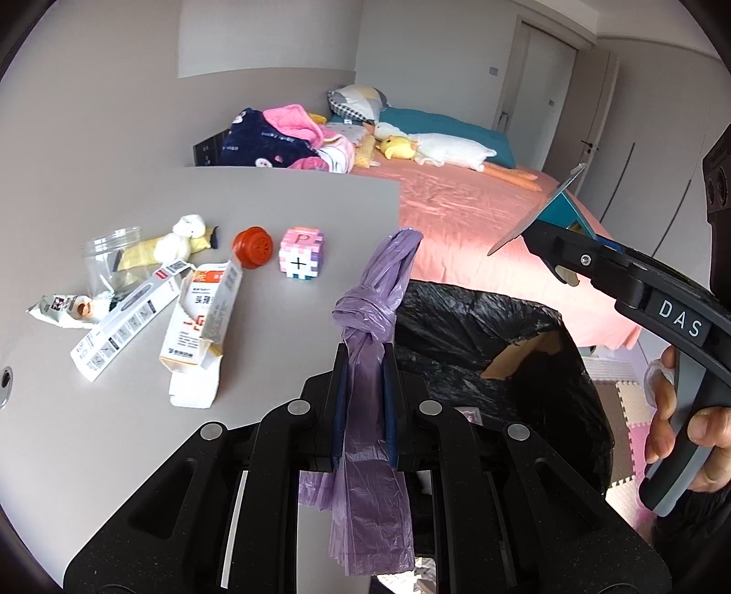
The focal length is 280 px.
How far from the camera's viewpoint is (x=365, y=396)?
98 mm

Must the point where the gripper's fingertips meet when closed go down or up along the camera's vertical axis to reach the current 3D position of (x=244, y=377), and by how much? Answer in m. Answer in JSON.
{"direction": "down", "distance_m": 0.035}

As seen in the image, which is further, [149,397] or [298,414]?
[149,397]

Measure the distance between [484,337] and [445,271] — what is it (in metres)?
0.524

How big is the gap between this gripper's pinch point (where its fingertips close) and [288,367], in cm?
11.1

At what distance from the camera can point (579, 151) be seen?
1963 millimetres

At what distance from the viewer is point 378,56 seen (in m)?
2.112

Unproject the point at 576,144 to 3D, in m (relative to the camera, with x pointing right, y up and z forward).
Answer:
(2.154, 1.504, 1.983)

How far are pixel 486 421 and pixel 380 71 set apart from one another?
119.95 inches

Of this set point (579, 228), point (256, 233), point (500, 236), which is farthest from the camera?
point (500, 236)

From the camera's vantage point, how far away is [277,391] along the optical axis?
0.201 m

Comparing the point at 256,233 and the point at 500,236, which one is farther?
the point at 500,236

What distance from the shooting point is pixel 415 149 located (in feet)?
4.765

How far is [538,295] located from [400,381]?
1119 millimetres

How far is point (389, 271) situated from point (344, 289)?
0.533 ft

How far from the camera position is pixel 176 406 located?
17.2 cm

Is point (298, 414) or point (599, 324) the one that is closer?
point (298, 414)

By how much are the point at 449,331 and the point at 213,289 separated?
0.381 m

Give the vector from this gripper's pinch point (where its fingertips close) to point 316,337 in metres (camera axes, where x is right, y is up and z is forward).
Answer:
(-0.043, -0.006, 0.112)

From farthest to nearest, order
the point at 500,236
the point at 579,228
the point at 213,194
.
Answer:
the point at 500,236 > the point at 213,194 > the point at 579,228

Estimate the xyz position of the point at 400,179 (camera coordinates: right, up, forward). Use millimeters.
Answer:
(161, 524, 1245)

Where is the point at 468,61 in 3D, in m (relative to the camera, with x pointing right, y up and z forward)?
(1.060, 2.376, 2.043)

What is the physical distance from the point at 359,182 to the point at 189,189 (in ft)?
1.047

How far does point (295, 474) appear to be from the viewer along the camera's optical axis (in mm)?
57

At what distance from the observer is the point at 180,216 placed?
354 mm

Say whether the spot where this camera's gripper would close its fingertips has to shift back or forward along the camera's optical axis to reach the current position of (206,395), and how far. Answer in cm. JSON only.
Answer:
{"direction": "forward", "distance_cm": 5.0}

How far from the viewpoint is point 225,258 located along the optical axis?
0.299m
